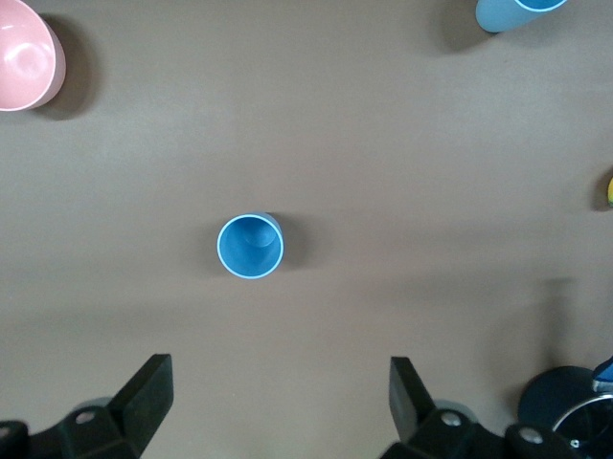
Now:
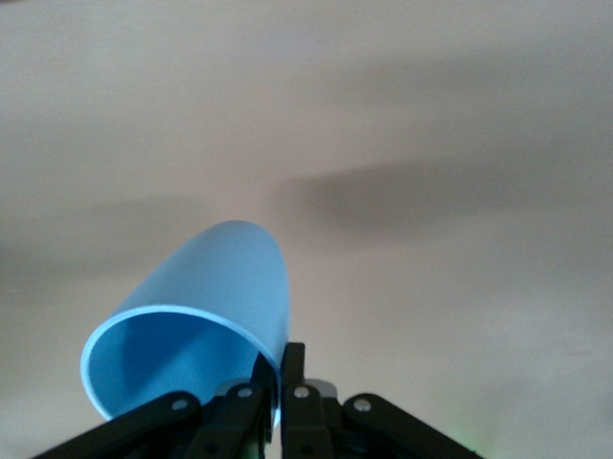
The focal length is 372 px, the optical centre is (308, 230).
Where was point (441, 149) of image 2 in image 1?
[301, 210]
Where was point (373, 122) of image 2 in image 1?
[257, 192]
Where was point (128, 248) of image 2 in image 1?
[98, 267]
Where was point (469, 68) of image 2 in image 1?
[311, 163]
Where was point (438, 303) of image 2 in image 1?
[314, 326]
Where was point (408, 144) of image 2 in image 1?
[280, 206]
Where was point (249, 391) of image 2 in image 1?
on the gripper
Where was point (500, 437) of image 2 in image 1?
out of view
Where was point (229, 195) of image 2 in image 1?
[168, 233]
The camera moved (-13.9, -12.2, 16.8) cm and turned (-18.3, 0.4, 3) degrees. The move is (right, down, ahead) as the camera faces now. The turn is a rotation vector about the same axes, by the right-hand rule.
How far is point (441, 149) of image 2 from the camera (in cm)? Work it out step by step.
In image 1: (301, 210)
Lens distortion: small
Without the rotation = (301, 210) rotated by (18.3, -0.4, -3) degrees = (293, 85)
Parallax in x = 293 - 441 = -148 px
Pixels from centre = 293 - 308 = -15 px
Depth = (focal length · move right - pixels from centre · move ahead) / parallax = (372 · (-13.9) - (-15) · 16.8) / (-148) = (-5170.8 - (-252)) / (-148) = -4918.8 / (-148) = 33.2 cm
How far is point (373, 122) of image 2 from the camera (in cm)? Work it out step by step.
In image 1: (257, 192)
Lens distortion: small
Without the rotation = (257, 192) rotated by (18.3, -0.4, -3) degrees = (244, 66)
Parallax in x = 244 - 373 = -129 px
Pixels from centre = 244 - 308 = -64 px
Depth = (focal length · move right - pixels from centre · move ahead) / parallax = (372 · (-13.9) - (-64) · 16.8) / (-129) = (-5170.8 - (-1075.2)) / (-129) = -4095.6 / (-129) = 31.7 cm
